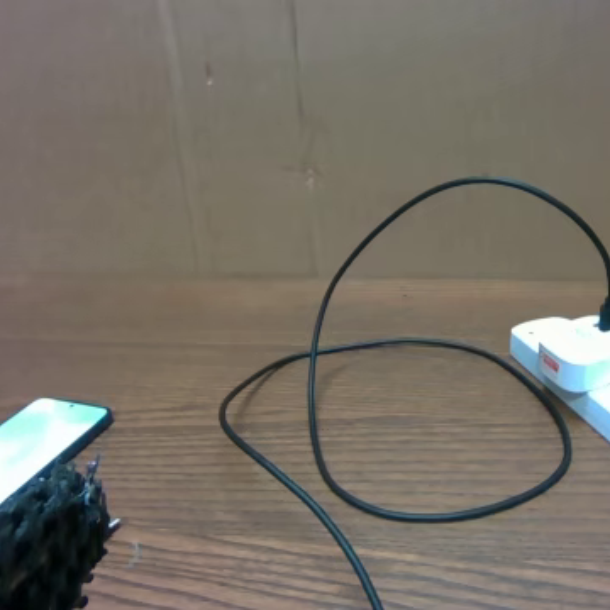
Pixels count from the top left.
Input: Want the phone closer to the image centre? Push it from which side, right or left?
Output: Left.
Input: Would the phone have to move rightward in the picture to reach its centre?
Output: Yes.
